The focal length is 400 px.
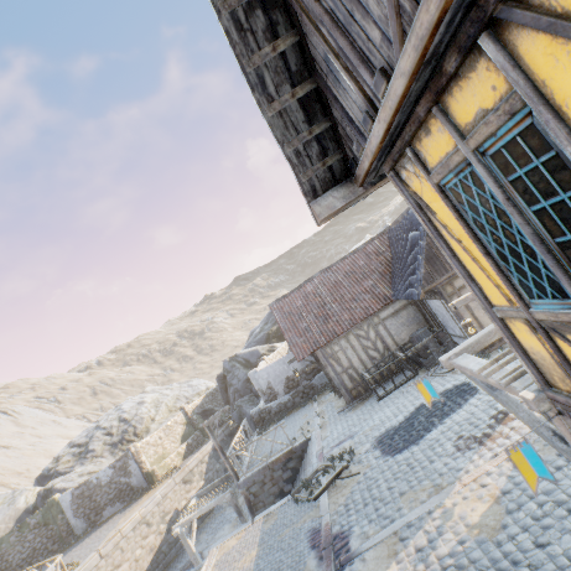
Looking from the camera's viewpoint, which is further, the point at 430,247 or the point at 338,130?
the point at 430,247

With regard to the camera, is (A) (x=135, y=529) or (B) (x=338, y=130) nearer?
(B) (x=338, y=130)

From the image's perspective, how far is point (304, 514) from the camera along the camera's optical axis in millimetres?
12217

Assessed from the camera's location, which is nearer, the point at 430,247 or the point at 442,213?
the point at 442,213

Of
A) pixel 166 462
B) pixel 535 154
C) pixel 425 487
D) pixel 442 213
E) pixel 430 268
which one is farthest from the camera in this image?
pixel 166 462

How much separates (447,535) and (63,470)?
123ft

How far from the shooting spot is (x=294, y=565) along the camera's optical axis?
10211 millimetres

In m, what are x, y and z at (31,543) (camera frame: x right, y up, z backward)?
(-17.28, -17.34, -28.39)

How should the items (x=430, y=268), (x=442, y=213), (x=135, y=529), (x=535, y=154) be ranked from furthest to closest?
(x=135, y=529) > (x=430, y=268) > (x=442, y=213) > (x=535, y=154)

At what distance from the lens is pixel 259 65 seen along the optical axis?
353 centimetres

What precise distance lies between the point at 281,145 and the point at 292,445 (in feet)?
54.6

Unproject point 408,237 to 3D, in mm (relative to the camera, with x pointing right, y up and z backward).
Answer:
(5238, 2137, -16890)

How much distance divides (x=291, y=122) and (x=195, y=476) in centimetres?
2955

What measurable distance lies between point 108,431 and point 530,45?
4370 centimetres

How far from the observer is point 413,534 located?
859 centimetres

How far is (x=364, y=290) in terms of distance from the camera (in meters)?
19.9

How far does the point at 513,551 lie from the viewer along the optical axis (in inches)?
268

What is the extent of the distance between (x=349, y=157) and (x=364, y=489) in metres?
9.87

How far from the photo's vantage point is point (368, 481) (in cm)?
1163

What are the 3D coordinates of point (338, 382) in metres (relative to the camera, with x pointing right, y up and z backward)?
(2.47, -4.39, -18.95)

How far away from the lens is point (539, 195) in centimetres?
244

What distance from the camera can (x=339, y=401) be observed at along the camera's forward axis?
20.5 m

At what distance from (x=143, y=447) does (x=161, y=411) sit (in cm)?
990
